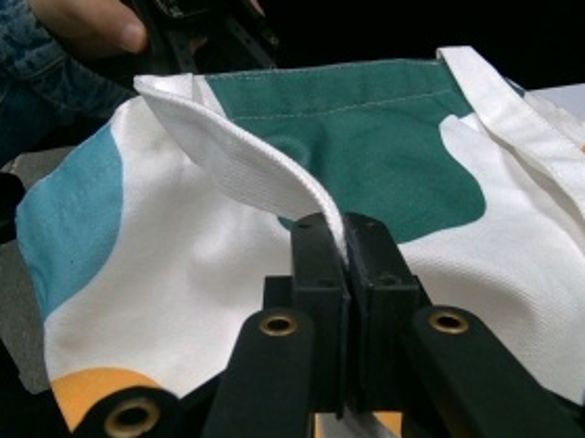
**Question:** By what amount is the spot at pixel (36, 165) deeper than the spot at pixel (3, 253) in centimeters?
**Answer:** approx. 25.2cm

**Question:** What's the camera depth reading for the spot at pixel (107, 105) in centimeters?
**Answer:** approx. 35.5cm

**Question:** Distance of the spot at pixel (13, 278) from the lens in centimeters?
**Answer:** approx. 122.9cm

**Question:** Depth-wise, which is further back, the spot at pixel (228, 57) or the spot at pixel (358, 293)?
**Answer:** the spot at pixel (228, 57)

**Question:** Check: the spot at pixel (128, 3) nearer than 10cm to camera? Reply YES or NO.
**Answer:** NO

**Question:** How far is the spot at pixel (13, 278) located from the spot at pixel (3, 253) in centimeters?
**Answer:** approx. 10.8cm

